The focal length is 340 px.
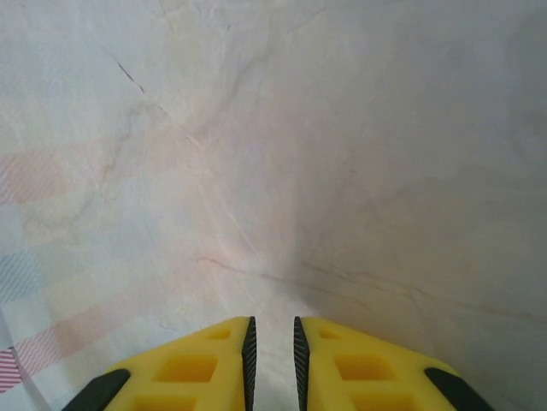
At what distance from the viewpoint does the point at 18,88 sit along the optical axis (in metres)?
0.20

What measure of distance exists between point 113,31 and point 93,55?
20 millimetres

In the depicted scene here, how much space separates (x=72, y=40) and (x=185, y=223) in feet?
0.31

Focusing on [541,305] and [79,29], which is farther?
[79,29]

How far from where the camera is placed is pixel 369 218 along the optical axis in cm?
7.7

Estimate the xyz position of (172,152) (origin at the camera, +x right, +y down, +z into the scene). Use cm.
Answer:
(-3.4, -1.9, 11.9)

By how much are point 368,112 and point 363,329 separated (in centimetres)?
5.4

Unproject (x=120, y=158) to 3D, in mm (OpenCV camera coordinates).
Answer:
(-64, -21, 144)

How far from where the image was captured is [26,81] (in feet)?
0.62

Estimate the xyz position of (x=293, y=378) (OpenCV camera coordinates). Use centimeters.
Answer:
(0.8, 5.7, 11.1)

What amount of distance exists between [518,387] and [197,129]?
0.10 meters

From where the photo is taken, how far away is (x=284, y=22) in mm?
77

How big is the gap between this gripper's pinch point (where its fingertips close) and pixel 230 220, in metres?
0.04

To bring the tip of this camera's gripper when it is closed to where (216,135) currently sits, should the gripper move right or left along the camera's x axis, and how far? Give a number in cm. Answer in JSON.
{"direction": "left", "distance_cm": 1.7}

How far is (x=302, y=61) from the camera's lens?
7.7 centimetres

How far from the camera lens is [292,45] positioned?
0.08 m

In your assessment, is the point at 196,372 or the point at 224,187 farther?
the point at 224,187

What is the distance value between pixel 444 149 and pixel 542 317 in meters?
0.04

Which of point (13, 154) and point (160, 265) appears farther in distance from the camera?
point (13, 154)

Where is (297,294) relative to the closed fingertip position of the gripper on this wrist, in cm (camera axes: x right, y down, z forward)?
(0.7, -0.9, 0.6)

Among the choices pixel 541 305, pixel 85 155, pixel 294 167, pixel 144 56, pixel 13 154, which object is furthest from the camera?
pixel 13 154

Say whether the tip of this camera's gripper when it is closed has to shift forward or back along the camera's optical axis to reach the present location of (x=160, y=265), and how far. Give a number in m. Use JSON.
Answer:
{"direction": "forward", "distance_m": 0.056}

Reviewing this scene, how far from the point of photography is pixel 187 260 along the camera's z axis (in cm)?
13.2

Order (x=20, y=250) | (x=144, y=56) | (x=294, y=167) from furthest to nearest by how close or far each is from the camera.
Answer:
1. (x=20, y=250)
2. (x=144, y=56)
3. (x=294, y=167)

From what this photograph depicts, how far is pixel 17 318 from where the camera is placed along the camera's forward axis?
0.47m

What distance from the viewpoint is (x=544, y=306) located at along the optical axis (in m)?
0.06
